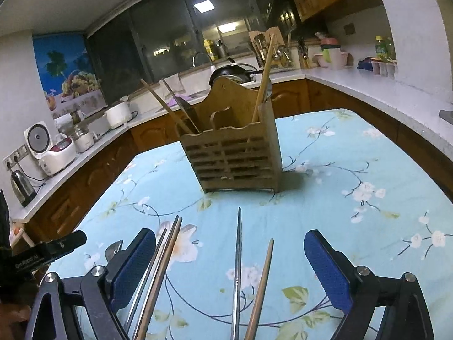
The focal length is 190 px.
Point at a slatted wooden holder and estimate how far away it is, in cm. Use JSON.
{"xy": [240, 155], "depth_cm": 28.9}
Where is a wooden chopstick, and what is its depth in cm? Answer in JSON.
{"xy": [251, 331], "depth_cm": 13.8}
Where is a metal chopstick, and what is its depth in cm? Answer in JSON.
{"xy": [235, 315], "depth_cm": 15.7}
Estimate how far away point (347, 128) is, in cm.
40.6
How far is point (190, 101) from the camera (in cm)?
130.4
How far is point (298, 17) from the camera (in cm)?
134.1
